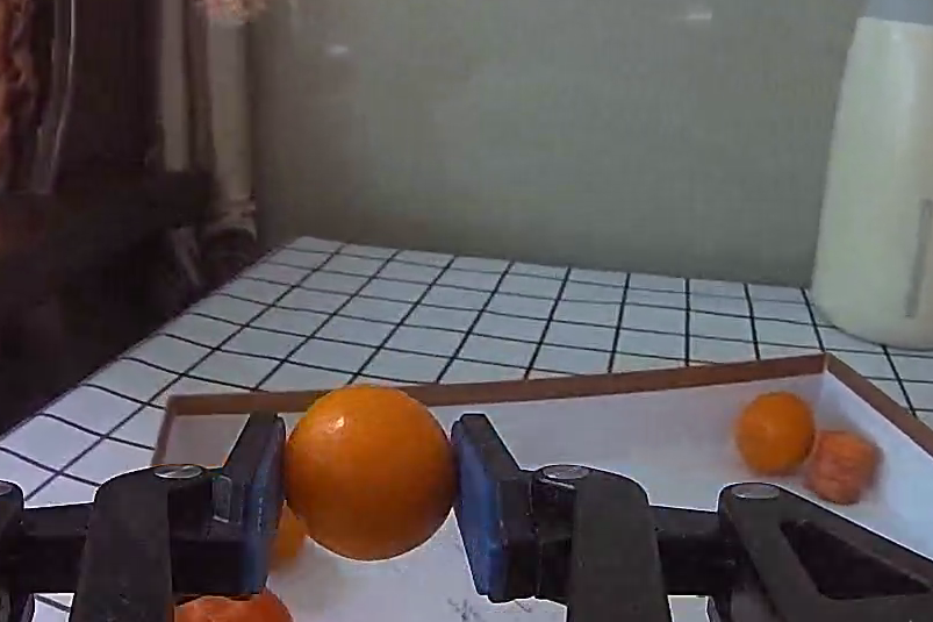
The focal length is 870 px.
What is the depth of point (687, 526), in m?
0.094
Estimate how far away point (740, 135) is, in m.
0.647
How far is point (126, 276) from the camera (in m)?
0.677
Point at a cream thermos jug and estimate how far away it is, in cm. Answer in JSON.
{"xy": [916, 149], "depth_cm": 47.7}
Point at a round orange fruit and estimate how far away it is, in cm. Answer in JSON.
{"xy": [367, 469], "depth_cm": 12.8}
